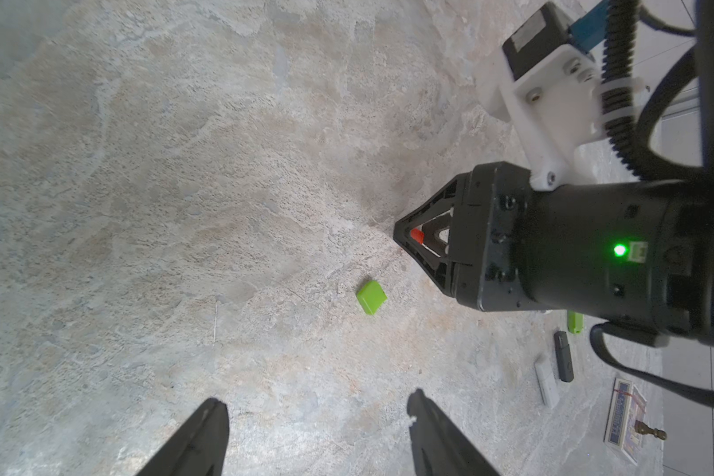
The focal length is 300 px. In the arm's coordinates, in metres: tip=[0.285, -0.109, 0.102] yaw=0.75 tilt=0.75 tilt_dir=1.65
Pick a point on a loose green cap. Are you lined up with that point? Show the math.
Loose green cap: pixel (372, 297)
Going straight down, the gripper lands at: (244, 347)
Offset right in the image ~ 0.086 m
Offset up in the image ~ 0.022 m
Image right, in the arm's axes = (cos(yaw), sin(yaw)) = (cos(0.75), sin(0.75)) = (0.732, 0.682)
Image up, in the arm's axes = (-sin(yaw), cos(yaw)) = (-0.682, 0.732)
Move = offset right * image right + offset up * image up = 0.086 * (0.732, 0.682) + 0.022 * (-0.682, 0.732) = (0.048, 0.075) m
New position = tip + move = (0.285, -0.109) + (0.048, 0.075) = (0.333, -0.034) m
Distance to move = sqrt(0.048**2 + 0.075**2) = 0.089 m
Lined up (within 0.02 m)? 0.089 >= 0.02, so no
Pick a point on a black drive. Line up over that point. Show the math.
Black drive: pixel (563, 357)
Going straight down, the gripper lands at: (244, 347)
Offset right in the image ~ 0.362 m
Offset up in the image ~ -0.053 m
Image right, in the arm's axes = (cos(yaw), sin(yaw)) = (cos(0.75), sin(0.75)) = (0.732, 0.682)
Image up, in the arm's axes = (-sin(yaw), cos(yaw)) = (-0.682, 0.732)
Move = offset right * image right + offset up * image up = 0.362 * (0.732, 0.682) + (-0.053) * (-0.682, 0.732) = (0.301, 0.208) m
New position = tip + move = (0.285, -0.109) + (0.301, 0.208) = (0.586, 0.099) m
Distance to move = sqrt(0.301**2 + 0.208**2) = 0.366 m
Lined up before moving (within 0.02 m)? 0.366 >= 0.02, so no
